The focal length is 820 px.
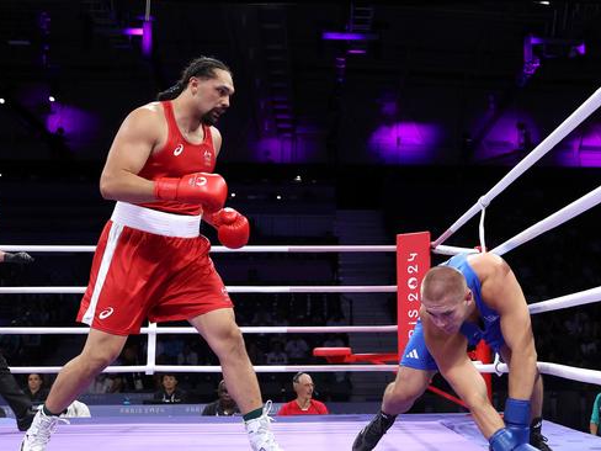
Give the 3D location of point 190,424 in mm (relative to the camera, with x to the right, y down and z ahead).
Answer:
(-485, 874, 3582)

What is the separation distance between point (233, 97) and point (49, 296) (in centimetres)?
539

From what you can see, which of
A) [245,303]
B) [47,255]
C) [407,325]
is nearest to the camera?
[407,325]

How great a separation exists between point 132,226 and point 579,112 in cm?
134

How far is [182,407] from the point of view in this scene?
252 inches

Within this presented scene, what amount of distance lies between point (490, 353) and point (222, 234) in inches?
59.1

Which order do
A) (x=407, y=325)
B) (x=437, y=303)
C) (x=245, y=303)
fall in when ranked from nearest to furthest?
(x=437, y=303) → (x=407, y=325) → (x=245, y=303)

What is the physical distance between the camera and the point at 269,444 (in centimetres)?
240

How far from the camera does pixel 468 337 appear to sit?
7.77ft

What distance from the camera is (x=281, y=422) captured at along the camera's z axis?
364 centimetres

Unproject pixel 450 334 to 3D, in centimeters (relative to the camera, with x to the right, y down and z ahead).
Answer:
(41, 30, 226)

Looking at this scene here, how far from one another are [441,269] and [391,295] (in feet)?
36.9

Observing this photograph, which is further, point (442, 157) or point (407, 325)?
point (442, 157)

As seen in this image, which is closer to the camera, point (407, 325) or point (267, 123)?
point (407, 325)

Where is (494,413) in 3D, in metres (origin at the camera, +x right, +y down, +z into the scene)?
(0.49, 0.47, 2.09)

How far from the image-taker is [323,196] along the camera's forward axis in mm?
16039

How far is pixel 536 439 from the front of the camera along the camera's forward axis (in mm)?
2517

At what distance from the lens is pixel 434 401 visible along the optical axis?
793cm

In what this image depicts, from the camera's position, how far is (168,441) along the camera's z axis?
3.04 m

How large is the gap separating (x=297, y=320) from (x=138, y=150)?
899 cm

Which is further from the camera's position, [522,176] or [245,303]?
[522,176]

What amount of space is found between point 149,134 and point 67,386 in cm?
77

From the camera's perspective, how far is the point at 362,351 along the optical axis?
39.5 ft
